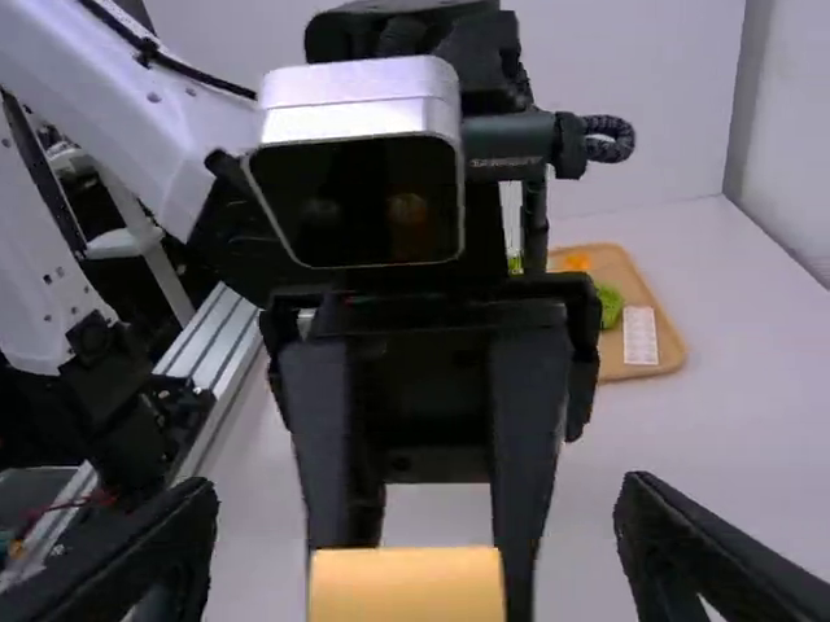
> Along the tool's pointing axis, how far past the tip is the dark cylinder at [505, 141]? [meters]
0.047m
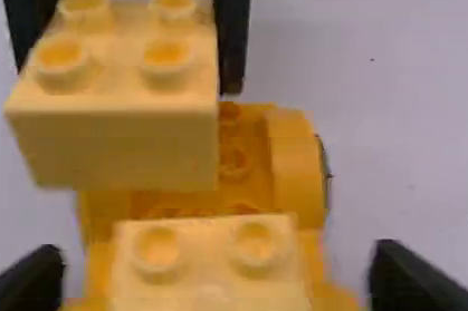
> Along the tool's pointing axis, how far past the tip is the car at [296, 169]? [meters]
0.010m
